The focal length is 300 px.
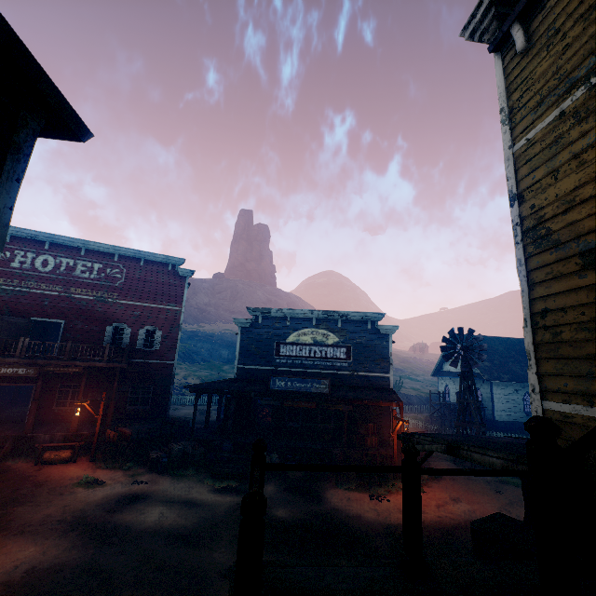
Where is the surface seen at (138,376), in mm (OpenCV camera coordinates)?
(-11137, 5488, 20781)

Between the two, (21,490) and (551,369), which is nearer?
(551,369)

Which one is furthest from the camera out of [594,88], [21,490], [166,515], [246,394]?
[246,394]

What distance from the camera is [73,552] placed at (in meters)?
8.16

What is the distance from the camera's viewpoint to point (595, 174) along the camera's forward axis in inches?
142

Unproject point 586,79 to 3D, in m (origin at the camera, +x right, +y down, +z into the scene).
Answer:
(3.70, -2.80, 3.82)

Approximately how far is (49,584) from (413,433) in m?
9.52

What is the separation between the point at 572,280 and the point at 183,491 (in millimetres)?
14347

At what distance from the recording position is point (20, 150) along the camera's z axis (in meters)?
2.12

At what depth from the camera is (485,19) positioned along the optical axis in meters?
5.56

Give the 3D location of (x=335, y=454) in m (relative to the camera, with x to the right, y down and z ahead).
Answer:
(1.96, 8.14, 15.46)

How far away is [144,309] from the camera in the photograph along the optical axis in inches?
854

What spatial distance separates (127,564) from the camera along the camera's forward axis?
7.81 metres

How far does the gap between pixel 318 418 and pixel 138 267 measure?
16.6 meters

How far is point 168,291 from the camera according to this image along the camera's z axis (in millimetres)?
22609

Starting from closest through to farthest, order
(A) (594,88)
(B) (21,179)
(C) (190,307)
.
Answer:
1. (B) (21,179)
2. (A) (594,88)
3. (C) (190,307)

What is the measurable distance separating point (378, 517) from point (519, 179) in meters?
11.9

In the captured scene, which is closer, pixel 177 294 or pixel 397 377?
pixel 177 294

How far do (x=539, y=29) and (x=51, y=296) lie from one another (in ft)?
82.4

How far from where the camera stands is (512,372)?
3244 centimetres

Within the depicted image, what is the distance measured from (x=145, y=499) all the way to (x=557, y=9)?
16.8 meters

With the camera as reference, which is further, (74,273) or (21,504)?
(74,273)

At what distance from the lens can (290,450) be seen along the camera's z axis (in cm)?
1636
